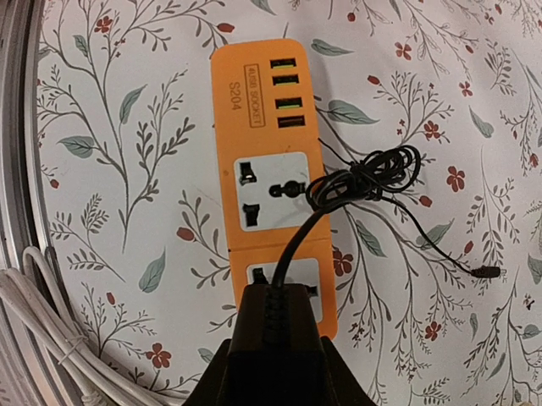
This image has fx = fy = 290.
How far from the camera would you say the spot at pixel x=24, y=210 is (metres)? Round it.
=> 0.16 metres
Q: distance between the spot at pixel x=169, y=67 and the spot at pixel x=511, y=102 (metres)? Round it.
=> 0.26 metres
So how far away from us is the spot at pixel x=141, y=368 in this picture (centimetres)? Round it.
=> 16 centimetres
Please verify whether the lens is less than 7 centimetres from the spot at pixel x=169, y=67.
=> nope
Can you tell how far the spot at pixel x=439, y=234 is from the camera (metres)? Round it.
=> 0.16 metres
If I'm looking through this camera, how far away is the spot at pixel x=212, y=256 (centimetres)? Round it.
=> 16 centimetres
